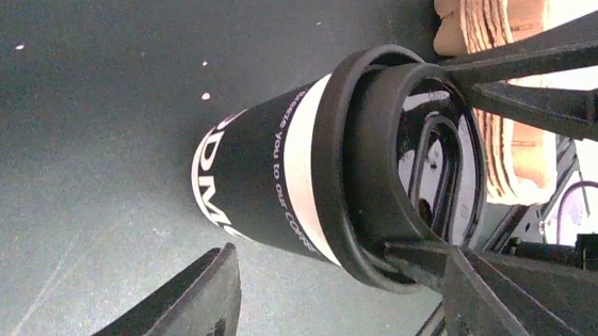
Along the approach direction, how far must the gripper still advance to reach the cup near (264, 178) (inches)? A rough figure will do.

2 in

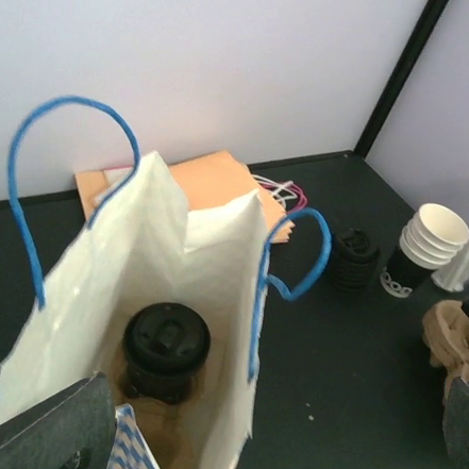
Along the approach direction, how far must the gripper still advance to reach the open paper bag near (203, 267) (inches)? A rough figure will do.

12 in

